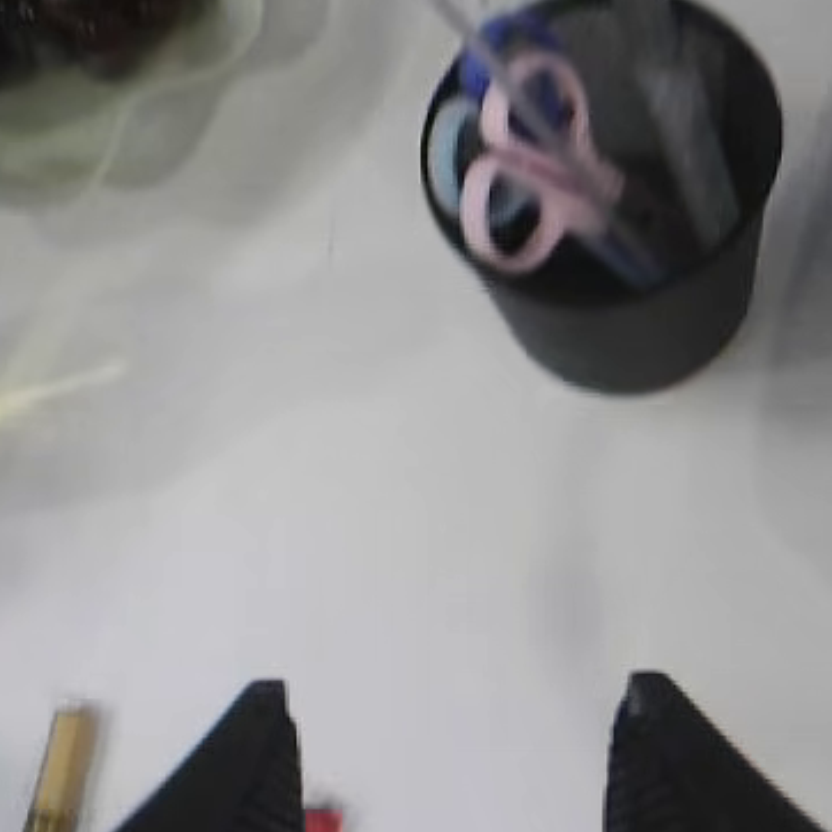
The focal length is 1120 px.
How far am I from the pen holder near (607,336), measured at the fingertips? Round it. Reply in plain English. The fingertips are 17 cm from the pen holder.
